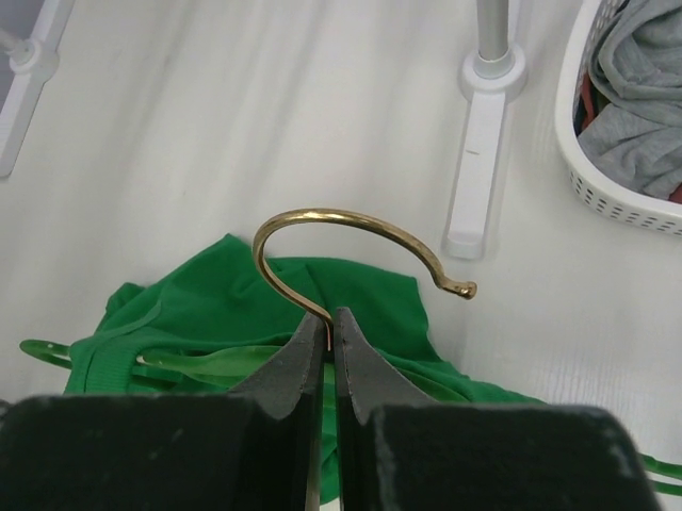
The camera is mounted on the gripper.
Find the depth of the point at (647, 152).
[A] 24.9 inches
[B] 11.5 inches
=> B
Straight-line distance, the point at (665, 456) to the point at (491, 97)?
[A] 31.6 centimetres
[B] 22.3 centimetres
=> A
